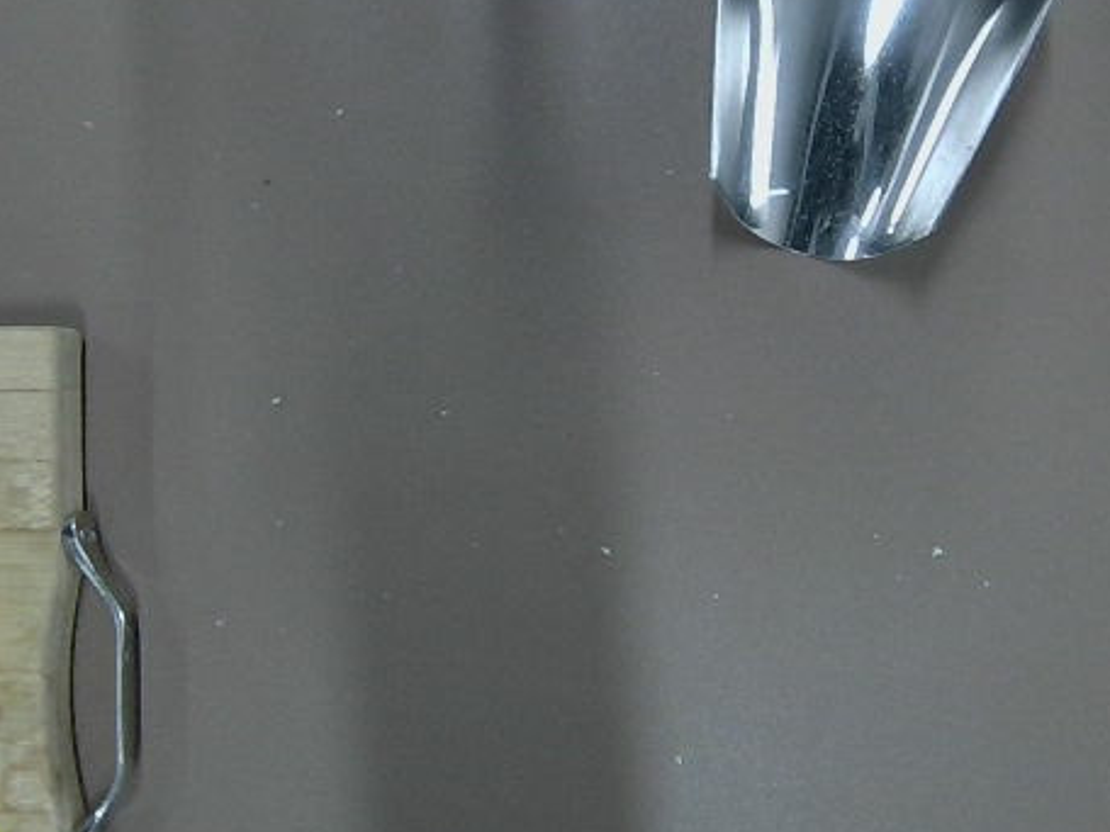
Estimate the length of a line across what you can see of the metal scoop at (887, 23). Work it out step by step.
Real size ≈ 9.3 cm
Endpoints: (715, 15), (1044, 31)
Apparent size = √((1044 - 715)² + (31 - 15)²) = 329 px
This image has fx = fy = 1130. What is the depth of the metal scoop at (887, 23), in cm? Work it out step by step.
Distance from the camera = focal length · real size / apparent size = 1130 · 9.3 / 329 = 31.9 cm
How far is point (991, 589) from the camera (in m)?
0.35
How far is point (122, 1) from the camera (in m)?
0.38
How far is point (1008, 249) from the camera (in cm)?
35.0
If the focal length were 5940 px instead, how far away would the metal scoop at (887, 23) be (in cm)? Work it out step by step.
Distance from the camera = focal length · real size / apparent size = 5940 · 9.3 / 329 = 167.9 cm
